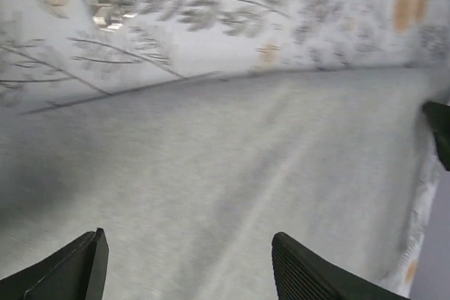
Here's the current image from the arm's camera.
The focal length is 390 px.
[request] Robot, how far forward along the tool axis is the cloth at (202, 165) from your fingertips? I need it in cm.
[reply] Roughly 6.8 cm ahead of the tips.
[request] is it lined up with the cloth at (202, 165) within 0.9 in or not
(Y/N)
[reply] N
